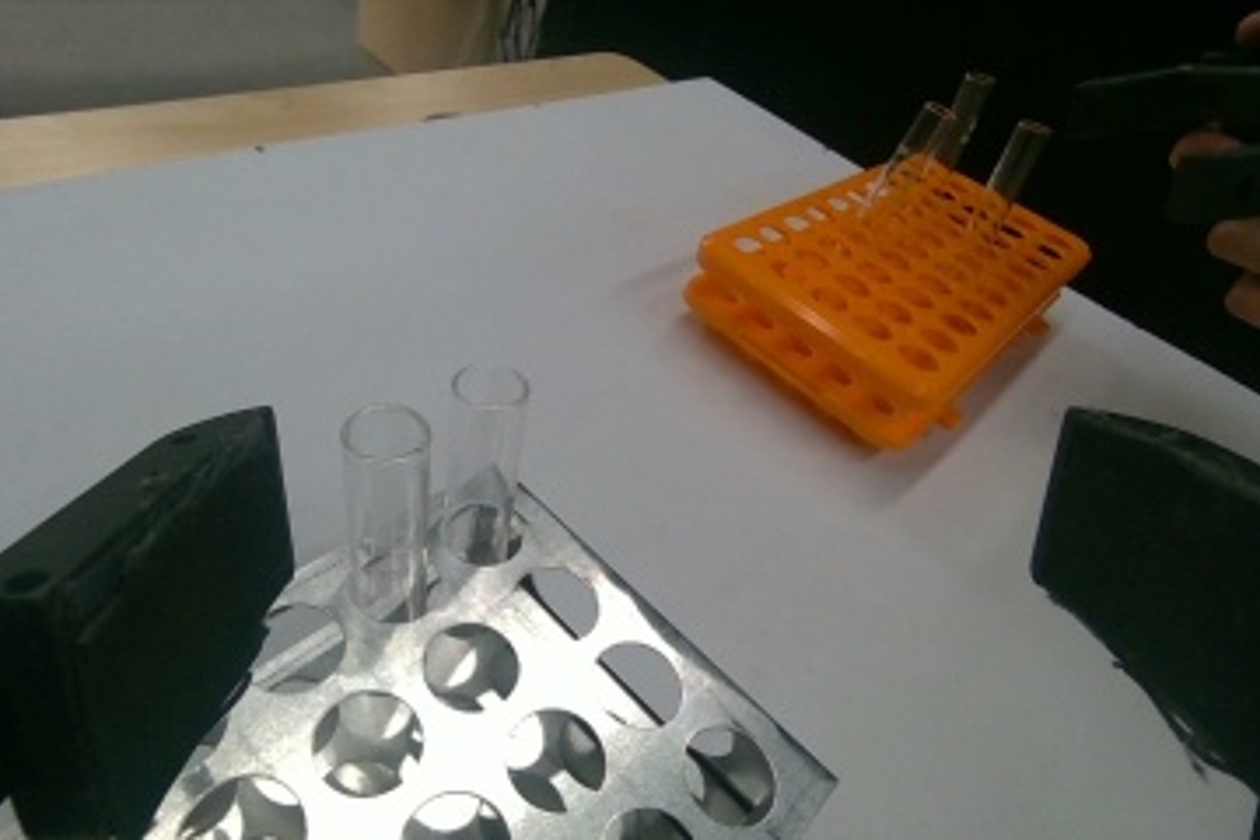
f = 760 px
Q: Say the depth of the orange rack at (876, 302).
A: 33.8 cm
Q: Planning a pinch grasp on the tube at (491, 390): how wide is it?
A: 1.3 cm
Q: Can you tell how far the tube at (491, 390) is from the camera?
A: 15.0 cm
